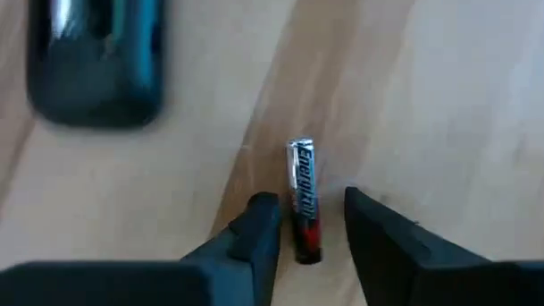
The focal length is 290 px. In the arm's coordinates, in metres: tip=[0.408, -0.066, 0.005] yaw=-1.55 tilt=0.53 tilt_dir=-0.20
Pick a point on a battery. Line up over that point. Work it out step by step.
Battery: at (304, 200)
Where the gripper would land: (314, 203)
Offset right in the picture ≈ -0.007 m
Offset up in the picture ≈ 0.001 m
Picture right, in the arm's axes = (cos(yaw), sin(yaw)) = (cos(-1.55), sin(-1.55)) = (0.021, -1.000)
Picture up, in the arm's axes = (-sin(yaw), cos(yaw)) = (1.000, 0.021)
Move = offset right × picture right + offset up × picture up = -0.007 × (0.021, -1.000) + 0.001 × (1.000, 0.021) = (0.001, 0.007) m
Target = tip + move = (0.408, -0.066) + (0.001, 0.007) = (0.409, -0.059) m
Length of the move = √(0.001² + 0.007²) = 0.007 m
Lined up already (within 0.02 m)? 0.007 < 0.02, so yes
